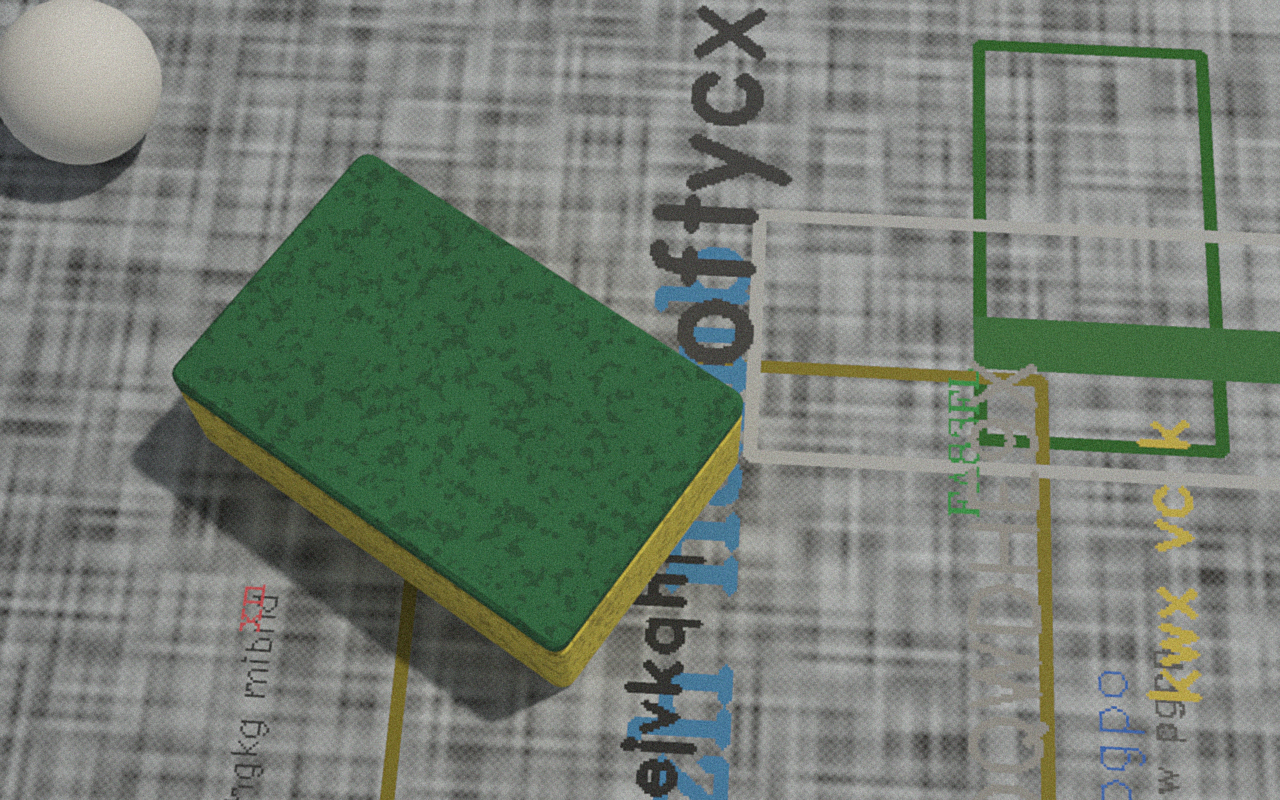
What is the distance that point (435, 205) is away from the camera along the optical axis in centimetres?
44.7

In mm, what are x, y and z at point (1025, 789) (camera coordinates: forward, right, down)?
(432, 84, 85)

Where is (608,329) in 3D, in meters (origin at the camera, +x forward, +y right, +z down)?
(0.435, -0.007, -0.015)

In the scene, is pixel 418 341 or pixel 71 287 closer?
pixel 418 341

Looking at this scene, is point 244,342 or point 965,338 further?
point 965,338

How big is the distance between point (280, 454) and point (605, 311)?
0.253 ft

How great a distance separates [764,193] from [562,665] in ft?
0.441

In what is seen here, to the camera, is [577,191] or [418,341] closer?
[418,341]

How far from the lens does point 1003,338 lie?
47.3 cm

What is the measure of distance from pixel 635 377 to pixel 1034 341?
104 millimetres

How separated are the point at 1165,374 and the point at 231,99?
24.0 cm

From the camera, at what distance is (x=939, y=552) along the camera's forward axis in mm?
453

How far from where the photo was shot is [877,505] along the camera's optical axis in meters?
0.457

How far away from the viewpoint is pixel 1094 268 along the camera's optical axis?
0.480 meters

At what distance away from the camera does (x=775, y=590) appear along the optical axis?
1.475ft

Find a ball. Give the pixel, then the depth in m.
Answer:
(78, 81), 0.461 m

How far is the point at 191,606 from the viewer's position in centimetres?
45.0

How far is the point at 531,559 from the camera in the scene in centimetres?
41.5
